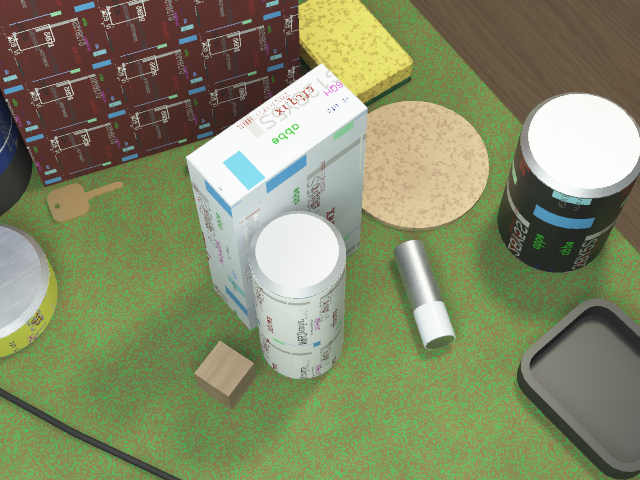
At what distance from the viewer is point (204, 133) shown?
0.788 m

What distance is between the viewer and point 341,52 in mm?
798

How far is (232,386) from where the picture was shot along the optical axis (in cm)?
68.3

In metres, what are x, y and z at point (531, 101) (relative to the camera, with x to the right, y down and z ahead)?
(0.335, -0.219, 1.773)

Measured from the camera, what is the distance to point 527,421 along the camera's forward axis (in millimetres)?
700

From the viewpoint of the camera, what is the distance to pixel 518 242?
0.729 m

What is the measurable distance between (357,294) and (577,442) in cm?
16.8

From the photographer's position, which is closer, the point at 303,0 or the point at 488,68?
the point at 303,0

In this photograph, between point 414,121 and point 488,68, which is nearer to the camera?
point 414,121

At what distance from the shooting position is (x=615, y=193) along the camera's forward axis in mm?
653

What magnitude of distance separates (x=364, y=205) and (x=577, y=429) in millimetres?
206

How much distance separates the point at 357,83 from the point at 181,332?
0.702ft

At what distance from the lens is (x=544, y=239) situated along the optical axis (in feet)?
2.314

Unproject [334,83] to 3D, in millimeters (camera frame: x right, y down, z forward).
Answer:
(8, -85, 610)

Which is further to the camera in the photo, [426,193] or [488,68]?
[488,68]

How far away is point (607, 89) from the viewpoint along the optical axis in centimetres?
178.2

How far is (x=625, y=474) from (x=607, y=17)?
1312mm
